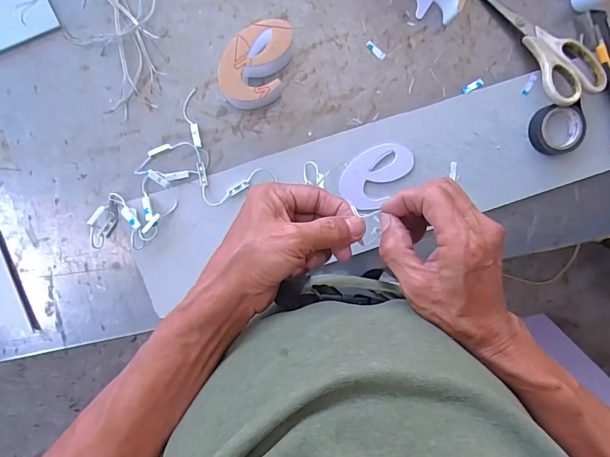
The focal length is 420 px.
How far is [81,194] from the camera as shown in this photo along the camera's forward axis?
471 millimetres

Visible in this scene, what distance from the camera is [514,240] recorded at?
0.519 metres

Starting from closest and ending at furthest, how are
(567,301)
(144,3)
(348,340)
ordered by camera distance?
(348,340) < (144,3) < (567,301)

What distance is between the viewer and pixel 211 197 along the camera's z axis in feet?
1.557

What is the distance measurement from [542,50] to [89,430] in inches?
22.20

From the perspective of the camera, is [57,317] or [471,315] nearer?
[471,315]

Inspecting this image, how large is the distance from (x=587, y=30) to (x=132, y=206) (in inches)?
22.06

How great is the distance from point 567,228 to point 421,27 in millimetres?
299

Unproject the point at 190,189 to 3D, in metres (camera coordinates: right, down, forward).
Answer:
(-0.129, -0.043, 0.473)

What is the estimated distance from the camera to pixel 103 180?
47.2 centimetres

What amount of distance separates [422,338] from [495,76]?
351 millimetres

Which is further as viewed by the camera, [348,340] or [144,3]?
[144,3]

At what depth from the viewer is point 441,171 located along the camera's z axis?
0.493 m

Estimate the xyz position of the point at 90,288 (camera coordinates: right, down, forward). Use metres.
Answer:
(-0.247, 0.069, 0.484)

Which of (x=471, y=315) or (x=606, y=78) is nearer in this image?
(x=471, y=315)

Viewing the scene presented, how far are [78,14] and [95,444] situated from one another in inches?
16.89

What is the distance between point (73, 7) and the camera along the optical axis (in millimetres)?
455

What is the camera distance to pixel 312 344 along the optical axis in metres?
0.278

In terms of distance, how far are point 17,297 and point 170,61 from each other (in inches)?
12.39

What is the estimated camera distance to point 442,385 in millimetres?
248

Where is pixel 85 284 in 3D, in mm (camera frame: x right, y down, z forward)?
(-252, 65, 484)

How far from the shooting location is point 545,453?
24.4 centimetres

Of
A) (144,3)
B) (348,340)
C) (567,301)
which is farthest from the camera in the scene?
(567,301)
